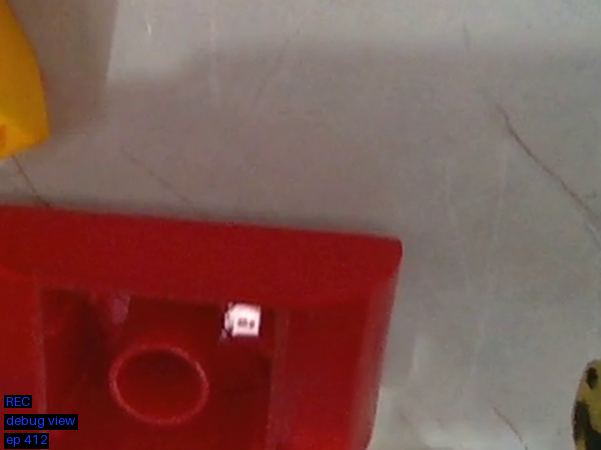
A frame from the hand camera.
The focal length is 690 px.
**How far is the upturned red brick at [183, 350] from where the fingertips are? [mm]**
That's about 11 mm.

